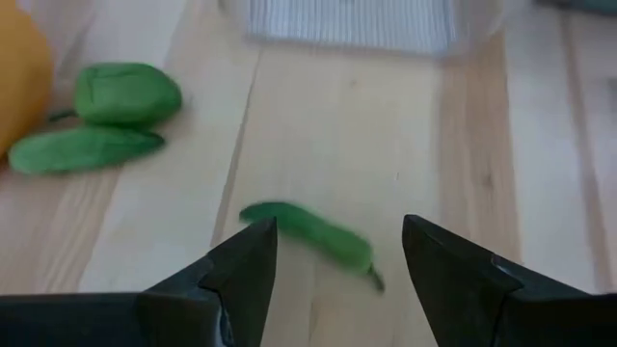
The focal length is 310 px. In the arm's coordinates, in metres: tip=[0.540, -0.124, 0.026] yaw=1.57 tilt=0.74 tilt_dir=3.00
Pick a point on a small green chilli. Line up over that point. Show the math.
Small green chilli: pixel (345, 247)
Where the gripper would land: (334, 237)
Gap right in the image ≈ 0.004 m
Gap up in the image ≈ -0.003 m
Image right, in the arm's axes = (cos(yaw), sin(yaw)) = (cos(1.57), sin(1.57)) = (0.001, 1.000)
Image up, in the arm's axes = (-sin(yaw), cos(yaw)) = (-1.000, 0.001)
Move = gap right · image right + gap up · image up = 0.004 · (0.001, 1.000) + (-0.003) · (-1.000, 0.001) = (0.003, 0.004) m
Goal = tip + move = (0.540, -0.124) + (0.003, 0.004) = (0.543, -0.120) m
Length of the move = √(0.003² + 0.004²) = 0.005 m
Lined up to begin with (within 0.02 m)? 0.005 < 0.02, so yes
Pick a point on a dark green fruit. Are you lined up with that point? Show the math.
Dark green fruit: pixel (87, 147)
Where the gripper would land: (334, 237)
Gap right in the image ≈ -0.097 m
Gap up in the image ≈ 0.033 m
Image right, in the arm's axes = (cos(yaw), sin(yaw)) = (cos(1.57), sin(1.57)) = (0.001, 1.000)
Image up, in the arm's axes = (-sin(yaw), cos(yaw)) = (-1.000, 0.001)
Move = gap right · image right + gap up · image up = -0.097 · (0.001, 1.000) + 0.033 · (-1.000, 0.001) = (-0.033, -0.097) m
Goal = tip + move = (0.540, -0.124) + (-0.033, -0.097) = (0.507, -0.221) m
Length of the move = √((-0.033)² + (-0.097)²) = 0.102 m
Lined up (within 0.02 m)? 0.102 ≥ 0.02, so no
